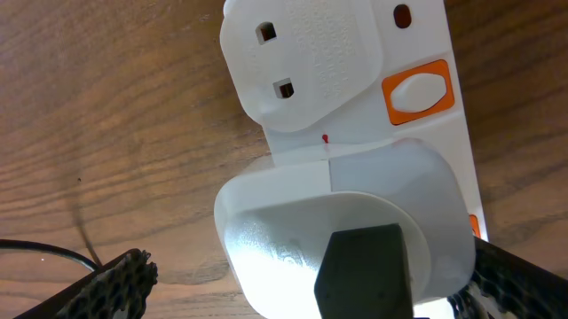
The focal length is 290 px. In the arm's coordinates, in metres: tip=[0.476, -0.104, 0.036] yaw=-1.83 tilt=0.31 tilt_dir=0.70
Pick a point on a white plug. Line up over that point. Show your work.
White plug: pixel (300, 44)
Where the gripper would land: (280, 263)
Gap right in the image ≈ 0.002 m
Gap up in the image ≈ 0.070 m
Image right, in the arm's axes = (cos(yaw), sin(yaw)) = (cos(-1.83), sin(-1.83)) = (-0.256, -0.967)
Image up, in the arm's axes = (-sin(yaw), cos(yaw)) = (0.967, -0.256)
Move = gap right × image right + gap up × image up = 0.002 × (-0.256, -0.967) + 0.070 × (0.967, -0.256) = (0.067, -0.020) m
Target = tip + move = (0.476, -0.104) + (0.067, -0.020) = (0.543, -0.124) m
Length of the move = √(0.067² + (-0.020)²) = 0.070 m
Lined up before the move (within 0.02 m)? 0.070 ≥ 0.02, so no
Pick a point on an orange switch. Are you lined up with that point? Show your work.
Orange switch: pixel (401, 116)
Where the gripper would land: (280, 263)
Gap right in the image ≈ 0.035 m
Gap up in the image ≈ 0.048 m
Image right, in the arm's axes = (cos(yaw), sin(yaw)) = (cos(-1.83), sin(-1.83)) = (-0.256, -0.967)
Image up, in the arm's axes = (-sin(yaw), cos(yaw)) = (0.967, -0.256)
Move = gap right × image right + gap up × image up = 0.035 × (-0.256, -0.967) + 0.048 × (0.967, -0.256) = (0.037, -0.046) m
Target = tip + move = (0.476, -0.104) + (0.037, -0.046) = (0.513, -0.150) m
Length of the move = √(0.037² + (-0.046)²) = 0.059 m
Lined up (within 0.02 m)? 0.059 ≥ 0.02, so no
